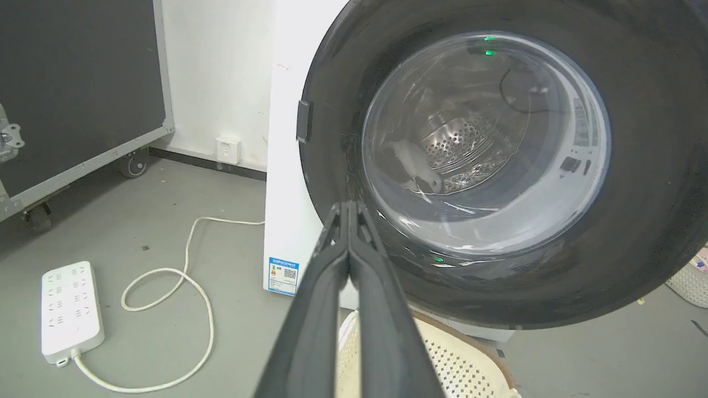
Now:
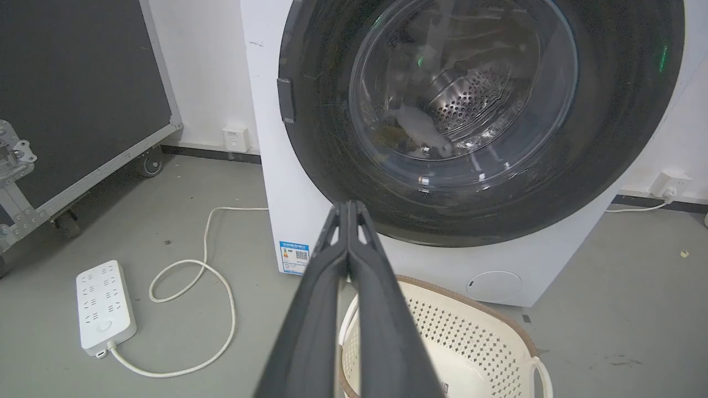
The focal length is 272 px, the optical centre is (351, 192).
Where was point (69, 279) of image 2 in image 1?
[34, 277]
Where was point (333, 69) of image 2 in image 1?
[352, 100]
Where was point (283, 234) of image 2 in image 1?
[274, 250]
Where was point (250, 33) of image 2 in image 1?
[279, 57]
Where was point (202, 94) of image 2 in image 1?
[200, 102]
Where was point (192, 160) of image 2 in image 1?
[178, 166]
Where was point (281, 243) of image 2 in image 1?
[270, 259]
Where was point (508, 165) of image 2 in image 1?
[497, 209]
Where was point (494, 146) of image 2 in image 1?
[484, 187]
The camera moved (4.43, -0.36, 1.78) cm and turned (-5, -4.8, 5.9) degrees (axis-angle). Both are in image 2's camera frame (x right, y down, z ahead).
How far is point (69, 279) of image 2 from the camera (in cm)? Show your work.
Match in image 1: (34, 277)
Lens distortion: too large to triangulate
Depth ≈ 67.9 cm
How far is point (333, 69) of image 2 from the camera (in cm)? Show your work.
Match in image 1: (352, 100)
Lens distortion: small
With the camera's turn undone = (352, 100) rotated by (5, 4.8, -5.9) degrees = (364, 72)
Parallax in x = 364 - 333 = 31 px
Pixels from centre = 364 - 351 = 13 px
Depth = (focal length × move right - pixels from centre × move ahead) / parallax = (272 × 4.43 - 13 × 1.78) / 31 = (1204.96 - 23.14) / 31 = 1181.82 / 31 = 38.1 cm
